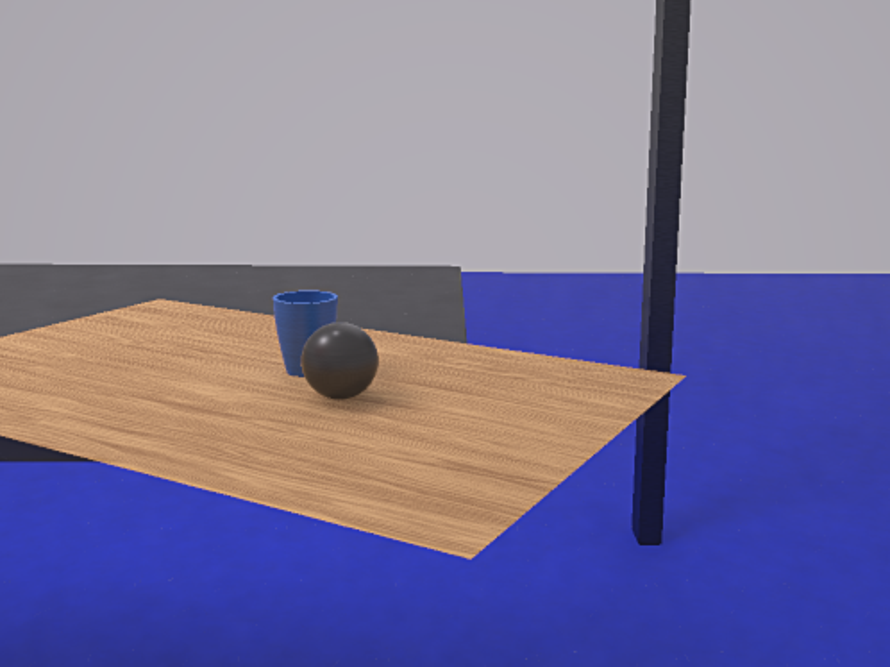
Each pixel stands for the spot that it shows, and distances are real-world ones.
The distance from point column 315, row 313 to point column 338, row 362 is 3.7 in.
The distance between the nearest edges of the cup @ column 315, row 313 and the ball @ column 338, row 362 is 1.2 in.
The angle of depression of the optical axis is 14 deg.
